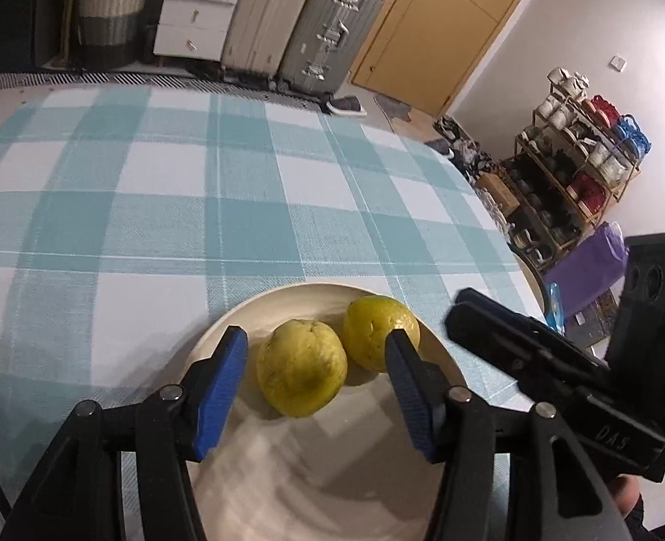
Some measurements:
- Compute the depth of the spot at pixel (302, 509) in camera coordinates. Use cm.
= 13.1
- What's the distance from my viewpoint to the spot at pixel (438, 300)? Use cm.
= 27.7
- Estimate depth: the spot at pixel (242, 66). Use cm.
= 121.1
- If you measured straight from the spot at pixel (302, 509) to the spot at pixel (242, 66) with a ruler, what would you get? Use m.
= 1.619
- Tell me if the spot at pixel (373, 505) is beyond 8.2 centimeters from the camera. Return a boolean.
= true
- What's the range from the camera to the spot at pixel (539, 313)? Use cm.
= 36.0
